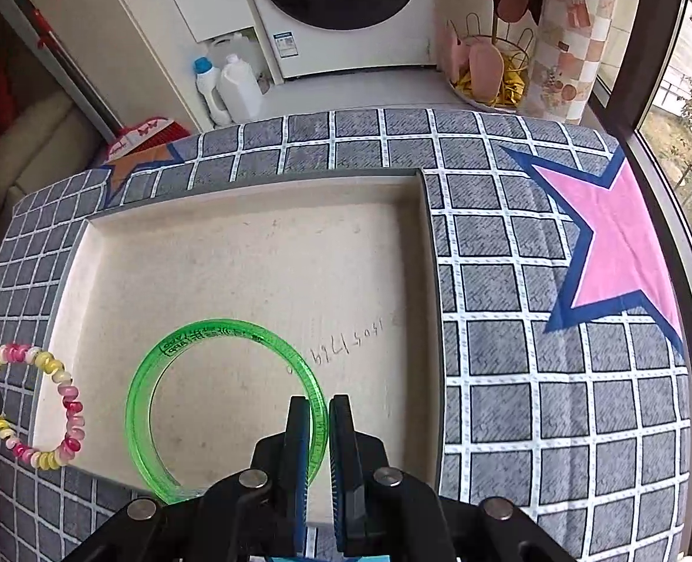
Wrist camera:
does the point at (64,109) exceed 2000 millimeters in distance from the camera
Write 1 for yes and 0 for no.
0
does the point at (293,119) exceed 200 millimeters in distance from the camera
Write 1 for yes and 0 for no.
1
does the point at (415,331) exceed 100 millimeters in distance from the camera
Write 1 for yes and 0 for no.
1
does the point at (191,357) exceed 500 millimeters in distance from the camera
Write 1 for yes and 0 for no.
0
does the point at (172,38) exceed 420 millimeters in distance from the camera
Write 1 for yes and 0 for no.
1
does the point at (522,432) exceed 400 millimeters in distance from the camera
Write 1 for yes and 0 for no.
0
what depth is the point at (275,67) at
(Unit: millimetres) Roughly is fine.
1198 millimeters
